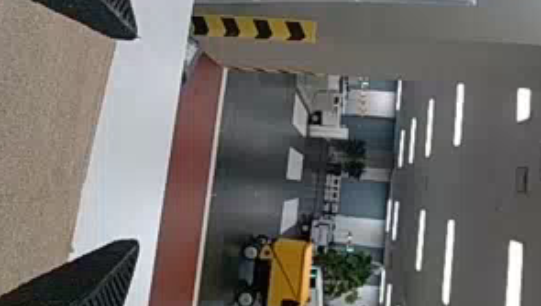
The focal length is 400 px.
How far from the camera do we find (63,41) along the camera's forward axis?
0.356 m

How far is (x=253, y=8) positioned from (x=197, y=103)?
84.4cm

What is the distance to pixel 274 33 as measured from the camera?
224.1 centimetres

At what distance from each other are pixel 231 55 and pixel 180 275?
5.108 ft

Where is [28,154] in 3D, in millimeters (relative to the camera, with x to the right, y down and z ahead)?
(-198, 1, 339)

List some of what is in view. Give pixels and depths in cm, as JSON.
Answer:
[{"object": "towel", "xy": [30, 131], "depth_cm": 33.6}]

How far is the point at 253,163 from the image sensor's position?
178.86 inches

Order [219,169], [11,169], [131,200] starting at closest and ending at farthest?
[11,169] < [131,200] < [219,169]

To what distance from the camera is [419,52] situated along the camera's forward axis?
2.207 m

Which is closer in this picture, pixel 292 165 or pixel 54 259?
pixel 54 259

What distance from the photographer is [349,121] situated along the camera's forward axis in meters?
13.658

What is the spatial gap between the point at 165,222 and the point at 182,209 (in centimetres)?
22.4

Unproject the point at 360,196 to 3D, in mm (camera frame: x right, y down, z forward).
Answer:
(3344, 1622, 14646)

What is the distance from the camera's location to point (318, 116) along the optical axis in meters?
9.428

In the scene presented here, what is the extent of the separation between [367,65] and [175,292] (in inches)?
78.12

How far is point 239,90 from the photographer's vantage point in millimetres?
3708

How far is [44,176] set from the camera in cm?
35.9

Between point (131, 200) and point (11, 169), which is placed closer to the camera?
point (11, 169)
